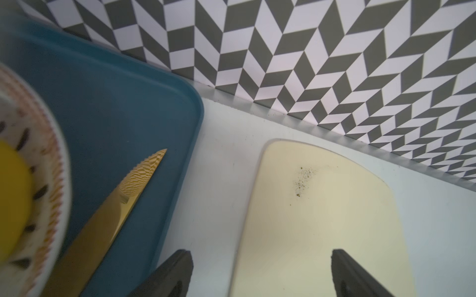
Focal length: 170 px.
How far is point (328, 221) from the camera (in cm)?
19.2
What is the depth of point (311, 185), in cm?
20.6
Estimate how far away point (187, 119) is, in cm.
19.0
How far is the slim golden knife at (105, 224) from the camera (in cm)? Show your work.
Real size ≈ 2.2 cm
Edge pixels: (92, 216), (118, 232)
Size in pixels = √((118 − 92)² + (232 − 216)²) = 31 px
Distance = focal length × real size / size in pixels = 170 × 2.2 / 31 = 12.1 cm
